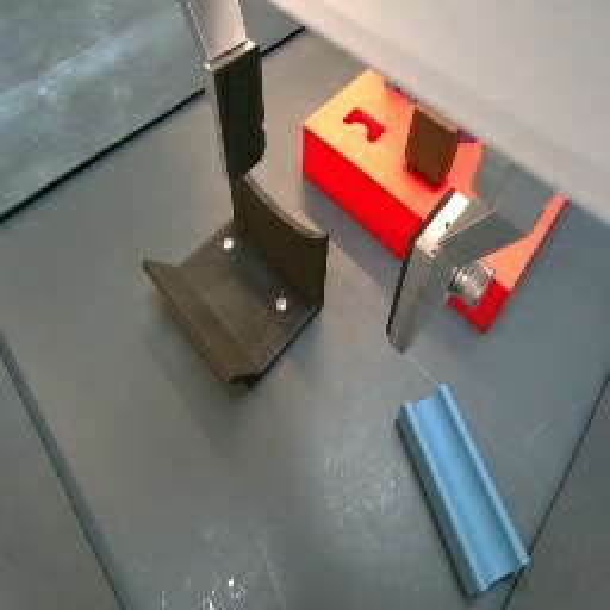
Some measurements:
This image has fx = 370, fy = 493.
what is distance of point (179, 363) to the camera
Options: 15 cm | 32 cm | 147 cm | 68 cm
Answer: 32 cm
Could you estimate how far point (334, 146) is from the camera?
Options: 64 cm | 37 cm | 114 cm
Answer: 37 cm
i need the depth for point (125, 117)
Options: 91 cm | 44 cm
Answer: 44 cm
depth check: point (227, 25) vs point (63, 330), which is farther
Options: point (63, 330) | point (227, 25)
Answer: point (63, 330)
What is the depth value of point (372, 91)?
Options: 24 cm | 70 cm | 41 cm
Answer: 41 cm
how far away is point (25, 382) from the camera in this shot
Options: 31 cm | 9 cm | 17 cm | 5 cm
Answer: 31 cm
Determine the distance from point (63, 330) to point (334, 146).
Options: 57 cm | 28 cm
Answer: 28 cm
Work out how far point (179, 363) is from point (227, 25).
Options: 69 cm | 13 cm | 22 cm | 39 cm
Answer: 22 cm
